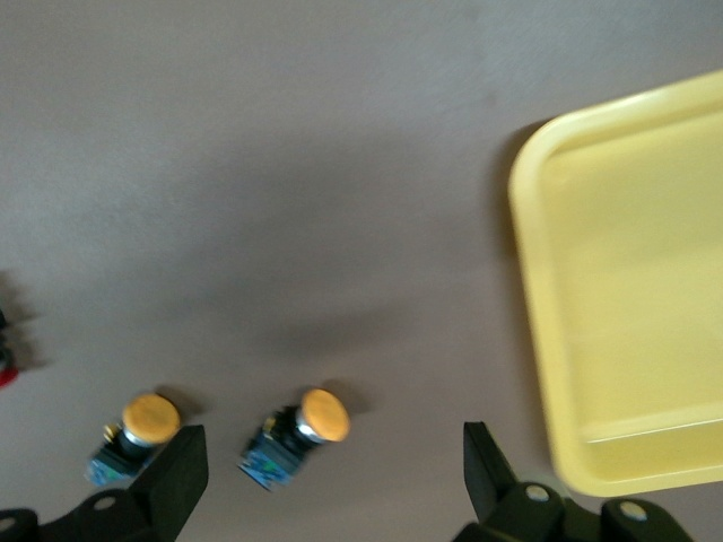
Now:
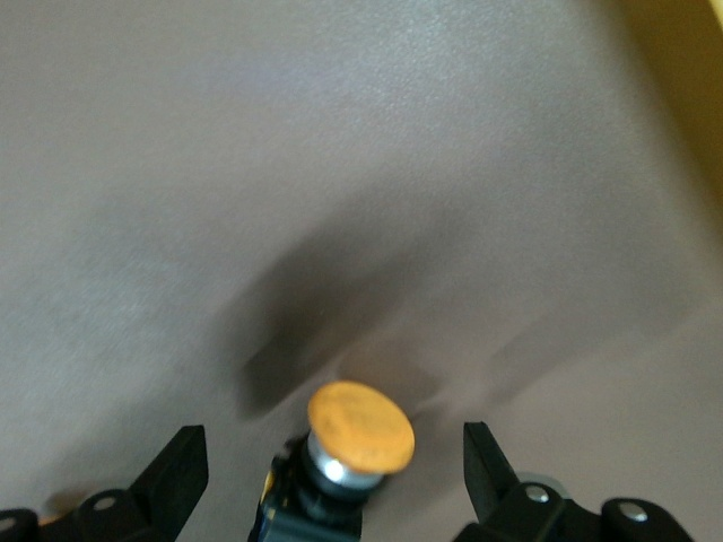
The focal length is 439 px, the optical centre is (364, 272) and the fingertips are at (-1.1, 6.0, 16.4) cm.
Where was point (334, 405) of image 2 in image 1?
[316, 403]
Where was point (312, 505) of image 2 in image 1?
[289, 441]
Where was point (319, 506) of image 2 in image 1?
[293, 442]
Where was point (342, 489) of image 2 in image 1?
[306, 439]
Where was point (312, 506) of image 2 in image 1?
[289, 441]
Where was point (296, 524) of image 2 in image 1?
[279, 446]
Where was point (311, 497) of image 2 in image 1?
[290, 437]
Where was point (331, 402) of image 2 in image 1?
[314, 400]
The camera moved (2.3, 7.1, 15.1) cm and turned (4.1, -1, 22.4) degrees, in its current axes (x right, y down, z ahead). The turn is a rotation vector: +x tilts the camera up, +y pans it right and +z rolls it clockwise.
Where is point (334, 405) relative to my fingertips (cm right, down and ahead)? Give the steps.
Same point in image 1: (316, 403)
Lens distortion: small
Corrected for the turn = (316, 403) rotated by (-4.1, 1, -22.4) degrees = (383, 444)
Disparity in x = 383 − 334 = 49 px
Pixels from centre = 383 − 364 = 19 px
Depth = (focal length × move right − pixels from centre × move ahead) / disparity = (439 × 2.3 − 19 × 15.1) / 49 = (1009.7 − 286.9) / 49 = 722.8 / 49 = 14.8 cm
Right of the camera = (x − centre x) × depth / focal length = (334 − 364) × 14.8 / 439 = -1.0 cm
Down from the camera = (y − centre y) × depth / focal length = (405 − 272) × 14.8 / 439 = 4.5 cm
Offset = (right, down, depth) − fingertips = (-1.0, 4.5, 14.8) − (-1.1, 6.0, 16.4) = (0.1, -1.5, -1.6) cm
Between the fingers? maybe
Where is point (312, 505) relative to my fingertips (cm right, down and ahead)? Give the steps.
Same point in image 1: (289, 441)
Lens distortion: small
Corrected for the turn = (289, 441) rotated by (-4.1, 1, -22.4) degrees = (373, 492)
Disparity in x = 373 − 312 = 61 px
Pixels from centre = 373 − 364 = 9 px
Depth = (focal length × move right − pixels from centre × move ahead) / disparity = (439 × 2.3 − 9 × 15.1) / 61 = (1009.7 − 135.9) / 61 = 873.8 / 61 = 14.3 cm
Right of the camera = (x − centre x) × depth / focal length = (312 − 364) × 14.3 / 439 = -1.7 cm
Down from the camera = (y − centre y) × depth / focal length = (505 − 272) × 14.3 / 439 = 7.6 cm
Offset = (right, down, depth) − fingertips = (-1.7, 7.6, 14.3) − (-1.1, 6.0, 16.4) = (-0.6, 1.6, -2.1) cm
Between the fingers? maybe
